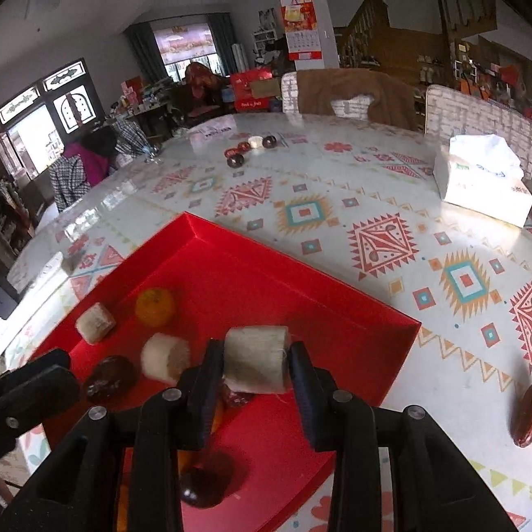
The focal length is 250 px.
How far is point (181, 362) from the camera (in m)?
0.158
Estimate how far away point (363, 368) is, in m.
0.145
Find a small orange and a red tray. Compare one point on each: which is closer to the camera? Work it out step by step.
Small orange: pixel (154, 305), depth ~ 18.2 cm
Red tray: pixel (224, 279), depth ~ 21.8 cm
Depths: 18.2 < 21.8
Closer: small orange
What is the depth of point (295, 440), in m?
0.126
